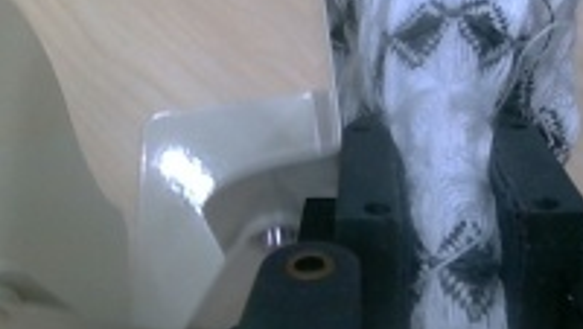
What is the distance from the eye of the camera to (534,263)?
7.3cm

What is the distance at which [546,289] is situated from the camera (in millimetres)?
74

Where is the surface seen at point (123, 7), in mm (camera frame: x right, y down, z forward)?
(-90, -86, 356)

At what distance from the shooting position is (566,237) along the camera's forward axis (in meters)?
0.072

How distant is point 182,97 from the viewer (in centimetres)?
32.0

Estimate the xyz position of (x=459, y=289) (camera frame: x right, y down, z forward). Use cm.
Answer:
(2.2, 1.7, 8.3)

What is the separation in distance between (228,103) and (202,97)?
0.57 inches

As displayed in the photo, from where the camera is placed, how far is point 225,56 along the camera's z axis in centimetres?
33.0

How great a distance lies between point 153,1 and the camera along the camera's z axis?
13.98 inches

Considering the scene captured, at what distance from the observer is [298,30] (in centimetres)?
33.3

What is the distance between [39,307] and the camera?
11.9 cm

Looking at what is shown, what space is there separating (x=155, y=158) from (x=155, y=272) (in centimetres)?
5.5

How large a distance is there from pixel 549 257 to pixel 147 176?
0.802 ft

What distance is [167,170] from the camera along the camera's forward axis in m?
0.298

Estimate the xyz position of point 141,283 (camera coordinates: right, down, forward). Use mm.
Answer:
(-60, 48, 272)
